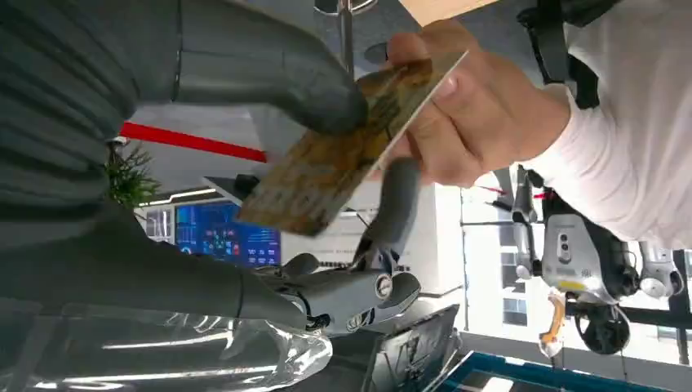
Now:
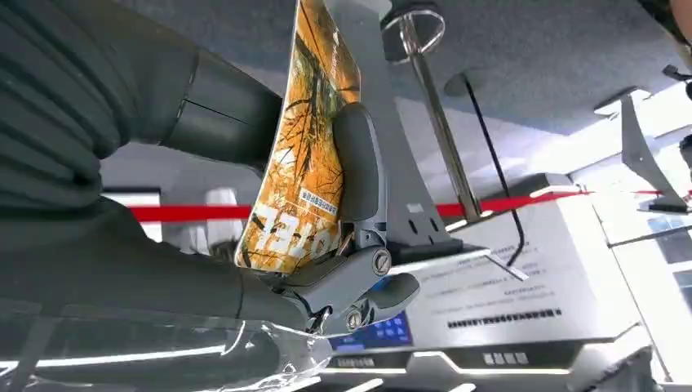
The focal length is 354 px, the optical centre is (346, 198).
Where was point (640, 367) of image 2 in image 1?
[447, 318]
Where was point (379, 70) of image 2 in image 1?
[305, 21]
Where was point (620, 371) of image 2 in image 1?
[432, 320]
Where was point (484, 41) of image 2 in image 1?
[410, 21]
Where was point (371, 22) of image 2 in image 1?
out of view
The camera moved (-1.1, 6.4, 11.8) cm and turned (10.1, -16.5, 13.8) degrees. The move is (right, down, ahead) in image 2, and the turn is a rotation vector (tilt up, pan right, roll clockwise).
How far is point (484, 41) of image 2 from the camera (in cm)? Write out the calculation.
Same point in image 1: (410, 21)
Lens distortion: small
Without the rotation = (410, 21) rotated by (-10.1, 16.5, -13.8) degrees = (475, 61)
Parallax in y = 61 − 41 = 20 px
Pixels from centre = 61 − 198 = -137 px
Depth = (focal length × move down − pixels from centre × move ahead) ÷ parallax = (354 × 6.4 − (-137) × 11.8) ÷ 20 = (2265.6 − (-1616.6)) ÷ 20 = 3882.2 ÷ 20 = 194.1 cm
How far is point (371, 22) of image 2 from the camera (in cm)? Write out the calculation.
Same point in image 1: out of view, so can't triangulate
Estimated depth ≈ 142.5 cm
